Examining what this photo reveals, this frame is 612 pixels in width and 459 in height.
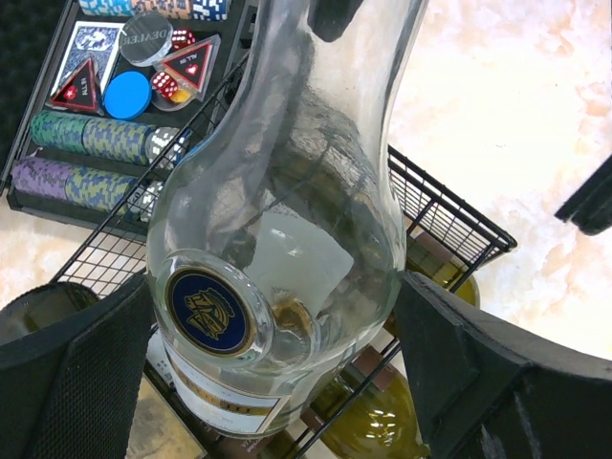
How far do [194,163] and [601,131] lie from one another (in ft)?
1.241

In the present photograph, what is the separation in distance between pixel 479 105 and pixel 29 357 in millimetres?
398

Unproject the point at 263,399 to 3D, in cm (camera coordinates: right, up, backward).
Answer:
(-1.5, -5.7, -13.8)

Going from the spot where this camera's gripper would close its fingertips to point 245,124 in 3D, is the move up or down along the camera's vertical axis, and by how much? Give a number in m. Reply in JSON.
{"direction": "up", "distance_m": 0.045}

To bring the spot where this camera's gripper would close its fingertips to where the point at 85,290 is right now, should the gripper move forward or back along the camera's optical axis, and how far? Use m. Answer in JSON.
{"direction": "forward", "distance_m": 0.119}

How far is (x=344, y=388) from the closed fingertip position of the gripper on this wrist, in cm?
15.7

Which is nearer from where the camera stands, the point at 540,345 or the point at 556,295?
the point at 540,345

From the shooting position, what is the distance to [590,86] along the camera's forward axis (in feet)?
1.209

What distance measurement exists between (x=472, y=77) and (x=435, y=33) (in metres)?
0.059

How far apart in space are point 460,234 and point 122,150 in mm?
304

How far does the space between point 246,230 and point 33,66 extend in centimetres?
47.0

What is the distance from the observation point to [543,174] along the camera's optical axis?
14.19 inches

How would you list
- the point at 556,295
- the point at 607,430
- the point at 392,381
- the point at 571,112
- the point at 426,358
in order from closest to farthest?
the point at 607,430 < the point at 426,358 < the point at 392,381 < the point at 556,295 < the point at 571,112

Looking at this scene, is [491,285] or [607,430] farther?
[491,285]

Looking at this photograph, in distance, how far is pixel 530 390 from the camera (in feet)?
0.236

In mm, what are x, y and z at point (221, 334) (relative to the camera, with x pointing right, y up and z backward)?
(-23, -28, -111)

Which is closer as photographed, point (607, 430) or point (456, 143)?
point (607, 430)

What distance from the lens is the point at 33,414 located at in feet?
0.215

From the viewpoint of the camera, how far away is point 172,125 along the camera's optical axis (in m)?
0.379

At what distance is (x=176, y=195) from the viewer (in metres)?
0.110

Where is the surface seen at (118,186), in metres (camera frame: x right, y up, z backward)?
(-0.170, 0.038, -0.362)

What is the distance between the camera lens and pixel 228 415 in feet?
0.503

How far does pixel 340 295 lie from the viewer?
0.112 meters

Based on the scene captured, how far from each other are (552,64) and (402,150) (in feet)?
0.494

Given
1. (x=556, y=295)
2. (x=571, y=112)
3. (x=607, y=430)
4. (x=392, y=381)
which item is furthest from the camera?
(x=571, y=112)

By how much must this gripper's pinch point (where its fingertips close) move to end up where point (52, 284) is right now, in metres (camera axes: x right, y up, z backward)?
(-0.153, -0.016, -0.104)

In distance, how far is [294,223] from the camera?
0.332 feet
